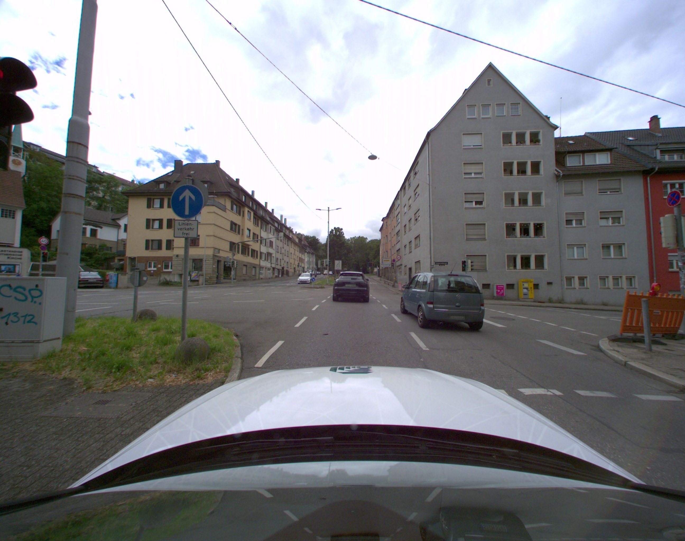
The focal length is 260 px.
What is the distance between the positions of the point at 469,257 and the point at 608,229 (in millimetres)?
11403

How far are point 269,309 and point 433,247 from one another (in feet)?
54.3

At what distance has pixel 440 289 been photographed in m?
6.66

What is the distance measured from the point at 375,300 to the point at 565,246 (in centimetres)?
1841

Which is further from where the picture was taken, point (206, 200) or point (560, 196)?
point (560, 196)

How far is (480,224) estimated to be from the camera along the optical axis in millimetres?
22113

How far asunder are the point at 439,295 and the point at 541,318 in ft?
19.2

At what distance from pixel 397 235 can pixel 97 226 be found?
174ft

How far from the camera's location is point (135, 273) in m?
6.47

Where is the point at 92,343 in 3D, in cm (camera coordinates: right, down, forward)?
(-461, 133, 463)

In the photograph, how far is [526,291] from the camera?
68.6 feet

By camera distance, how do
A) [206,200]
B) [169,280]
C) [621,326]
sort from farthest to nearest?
[169,280] > [621,326] > [206,200]

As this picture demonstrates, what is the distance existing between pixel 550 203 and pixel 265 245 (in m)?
45.6

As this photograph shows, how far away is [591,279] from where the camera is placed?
21.2m

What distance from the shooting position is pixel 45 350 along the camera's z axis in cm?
408

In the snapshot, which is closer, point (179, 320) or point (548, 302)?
point (179, 320)

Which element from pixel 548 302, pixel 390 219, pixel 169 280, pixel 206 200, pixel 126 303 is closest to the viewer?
pixel 206 200

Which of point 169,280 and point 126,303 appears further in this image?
point 169,280

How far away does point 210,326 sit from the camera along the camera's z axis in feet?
20.1

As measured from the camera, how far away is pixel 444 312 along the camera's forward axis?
643cm

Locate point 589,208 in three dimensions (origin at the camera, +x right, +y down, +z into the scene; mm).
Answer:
(20297, -5025, 21485)

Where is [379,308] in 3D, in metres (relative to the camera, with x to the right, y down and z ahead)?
(1.37, 1.67, 11.04)

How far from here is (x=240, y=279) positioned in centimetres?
4092
